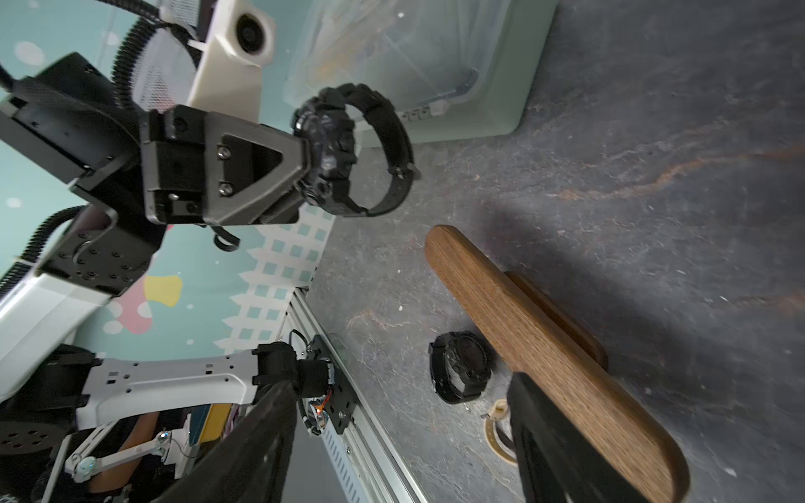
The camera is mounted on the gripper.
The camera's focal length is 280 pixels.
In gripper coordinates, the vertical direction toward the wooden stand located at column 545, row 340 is down.
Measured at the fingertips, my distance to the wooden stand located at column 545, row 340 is 0.16 metres.
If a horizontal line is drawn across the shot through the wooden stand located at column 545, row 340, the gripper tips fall below it.
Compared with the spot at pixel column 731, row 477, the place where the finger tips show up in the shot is higher.
